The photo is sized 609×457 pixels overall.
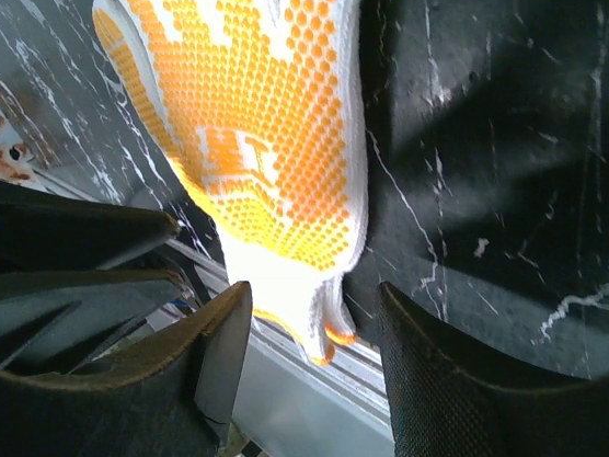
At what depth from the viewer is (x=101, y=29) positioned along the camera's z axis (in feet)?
0.61

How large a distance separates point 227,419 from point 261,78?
3.94 inches

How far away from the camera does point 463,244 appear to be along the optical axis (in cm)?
13.5

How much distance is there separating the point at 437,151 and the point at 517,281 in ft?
0.15

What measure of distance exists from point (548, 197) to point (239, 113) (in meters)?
0.10

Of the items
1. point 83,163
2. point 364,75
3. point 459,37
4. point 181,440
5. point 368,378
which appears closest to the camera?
point 181,440

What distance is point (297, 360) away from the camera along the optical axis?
0.32m

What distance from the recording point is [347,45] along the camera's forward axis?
10.3cm

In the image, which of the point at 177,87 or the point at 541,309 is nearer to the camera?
the point at 541,309

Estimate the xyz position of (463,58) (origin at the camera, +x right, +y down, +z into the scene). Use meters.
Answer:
(0.038, -0.040, 0.100)

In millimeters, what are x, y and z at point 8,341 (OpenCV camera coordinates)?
(-107, 41, 158)

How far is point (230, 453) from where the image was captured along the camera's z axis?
0.75 m

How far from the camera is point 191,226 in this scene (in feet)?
1.01

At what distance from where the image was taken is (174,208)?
1.012 ft

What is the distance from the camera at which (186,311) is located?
0.45m

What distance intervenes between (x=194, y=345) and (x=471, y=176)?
0.08 meters

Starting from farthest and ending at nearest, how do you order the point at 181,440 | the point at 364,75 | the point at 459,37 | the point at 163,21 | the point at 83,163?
the point at 83,163, the point at 163,21, the point at 364,75, the point at 459,37, the point at 181,440

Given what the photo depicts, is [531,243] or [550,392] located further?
[531,243]

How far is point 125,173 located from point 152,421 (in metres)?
0.31

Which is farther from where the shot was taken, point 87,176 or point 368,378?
point 87,176

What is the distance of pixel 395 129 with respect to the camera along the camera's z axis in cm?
12.7

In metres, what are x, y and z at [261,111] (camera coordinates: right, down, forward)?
(-0.014, -0.039, 0.144)

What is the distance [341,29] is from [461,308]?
0.10 m
